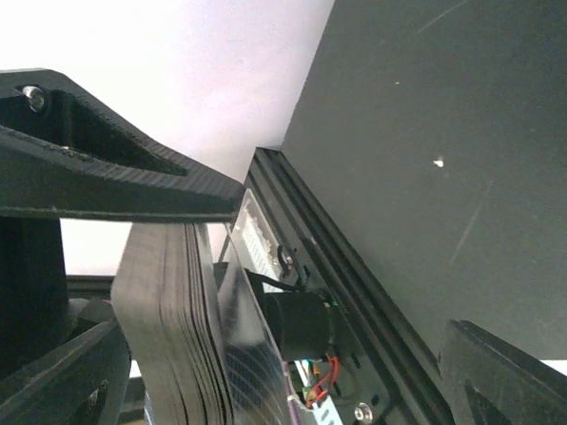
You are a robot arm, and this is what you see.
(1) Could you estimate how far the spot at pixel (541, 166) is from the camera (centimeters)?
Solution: around 21.0 cm
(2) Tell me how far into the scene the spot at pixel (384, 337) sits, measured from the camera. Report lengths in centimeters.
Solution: around 30.4 cm
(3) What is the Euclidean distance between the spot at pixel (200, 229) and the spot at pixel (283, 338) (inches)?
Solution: around 9.9 in
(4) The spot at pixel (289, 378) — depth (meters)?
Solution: around 0.400 m
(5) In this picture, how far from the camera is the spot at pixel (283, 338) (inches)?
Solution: around 12.5 in
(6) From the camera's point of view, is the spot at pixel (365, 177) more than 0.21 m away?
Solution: yes
